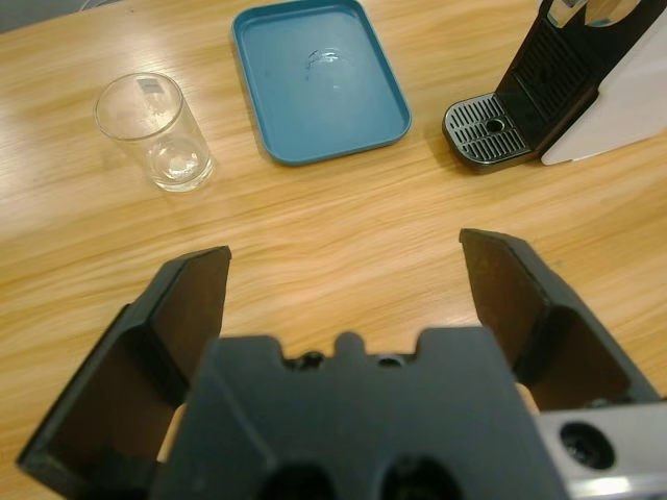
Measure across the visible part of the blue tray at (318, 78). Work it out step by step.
Actual span ≈ 17.5 cm
Edge pixels: (247, 96), (385, 58)
Span in pixels = √((385 − 247)² + (96 − 58)²) = 143 px
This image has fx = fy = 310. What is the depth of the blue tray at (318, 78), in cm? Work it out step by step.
Depth = focal length × actual span ÷ span in pixels = 310 × 17.5 ÷ 143 = 37.9 cm
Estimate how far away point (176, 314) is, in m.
0.081
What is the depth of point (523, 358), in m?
0.084
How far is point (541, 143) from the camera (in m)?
0.312
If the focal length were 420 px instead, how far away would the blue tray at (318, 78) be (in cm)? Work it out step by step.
Depth = focal length × actual span ÷ span in pixels = 420 × 17.5 ÷ 143 = 51.4 cm
